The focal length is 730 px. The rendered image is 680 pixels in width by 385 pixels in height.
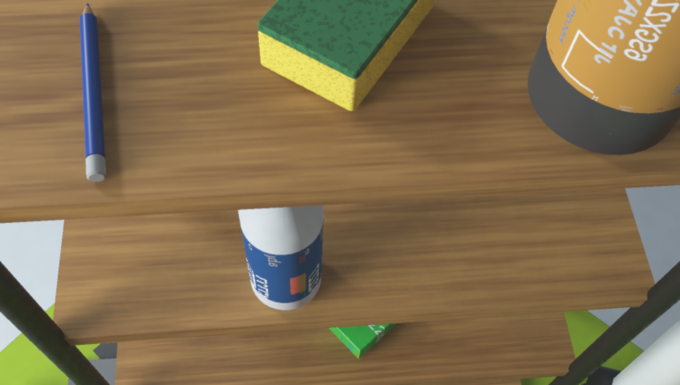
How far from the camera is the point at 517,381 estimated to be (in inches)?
38.28

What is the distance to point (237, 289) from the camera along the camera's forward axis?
1.913ft

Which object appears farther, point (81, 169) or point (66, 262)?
point (66, 262)

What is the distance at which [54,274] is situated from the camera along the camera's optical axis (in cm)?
179.8

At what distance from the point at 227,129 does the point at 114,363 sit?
2.176 feet

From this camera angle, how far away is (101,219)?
0.609m

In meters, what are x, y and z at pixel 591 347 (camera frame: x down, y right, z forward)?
(0.150, 0.243, 0.710)

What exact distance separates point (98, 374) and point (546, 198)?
421mm

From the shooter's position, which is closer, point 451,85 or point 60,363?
point 451,85

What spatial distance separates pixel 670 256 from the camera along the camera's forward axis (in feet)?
6.180

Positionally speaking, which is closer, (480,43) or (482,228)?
(480,43)

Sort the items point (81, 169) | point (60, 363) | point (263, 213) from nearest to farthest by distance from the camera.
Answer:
point (81, 169)
point (263, 213)
point (60, 363)

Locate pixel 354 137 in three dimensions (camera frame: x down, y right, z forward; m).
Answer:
(-0.031, 0.008, 0.411)

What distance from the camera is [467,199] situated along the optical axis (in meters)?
0.631

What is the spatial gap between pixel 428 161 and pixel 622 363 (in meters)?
0.735

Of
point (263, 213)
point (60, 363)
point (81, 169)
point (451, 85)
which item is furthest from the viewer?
point (60, 363)

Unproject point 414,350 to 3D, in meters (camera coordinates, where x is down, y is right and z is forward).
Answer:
(0.167, 0.079, 0.776)

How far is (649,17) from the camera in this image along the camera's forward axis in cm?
32.4

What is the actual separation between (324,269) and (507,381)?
48.3cm

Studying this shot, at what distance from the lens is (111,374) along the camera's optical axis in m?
0.966

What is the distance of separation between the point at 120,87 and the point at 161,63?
1.10 inches

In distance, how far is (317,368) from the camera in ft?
2.502

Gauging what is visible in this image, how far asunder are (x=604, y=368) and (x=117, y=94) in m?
0.679
